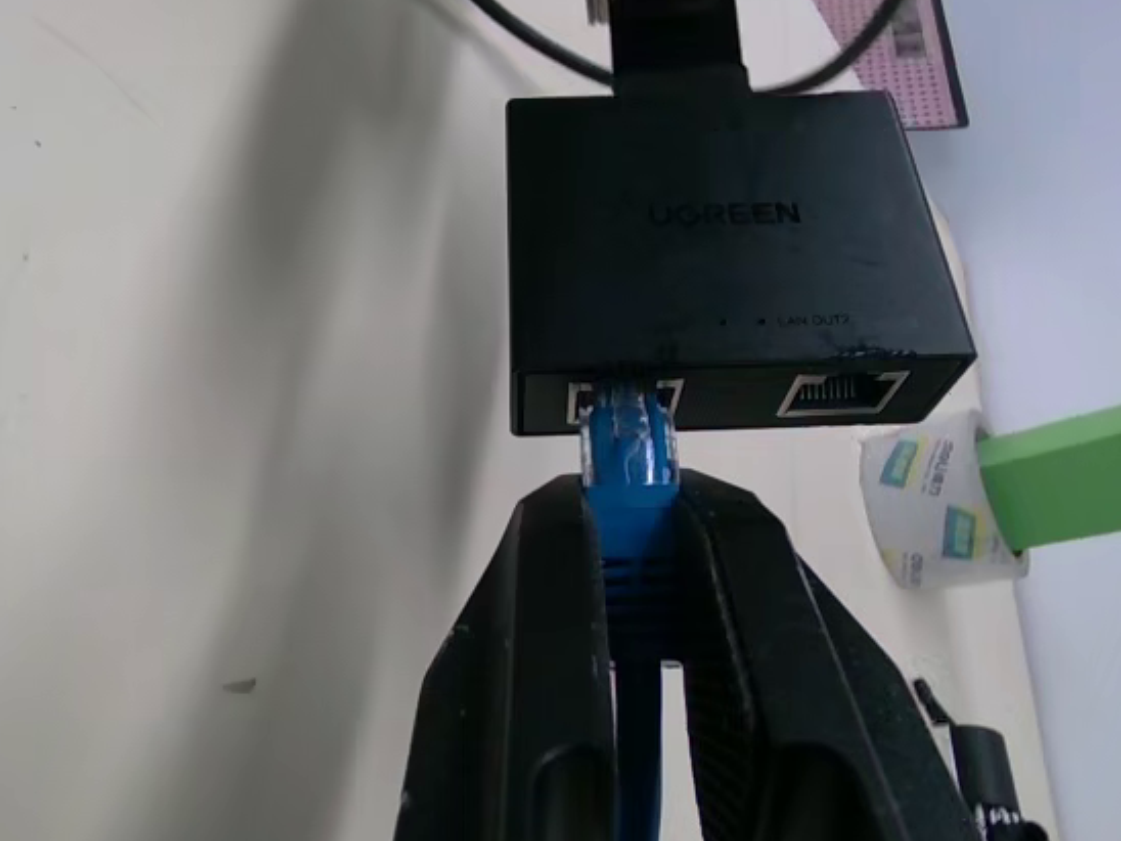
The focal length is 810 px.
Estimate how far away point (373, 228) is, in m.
0.207
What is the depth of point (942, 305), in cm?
10.8
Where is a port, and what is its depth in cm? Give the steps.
Pixel: (817, 393)
Edge pixels: (785, 396), (896, 392)
Size in pixels = sqrt((896 - 785)^2 + (396 - 392)^2) = 111 px
Physical size ≈ 1.5 cm
Depth = focal length * physical size / size in pixels = 810 * 1.5 / 111 = 10.9 cm
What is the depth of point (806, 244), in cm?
11.0
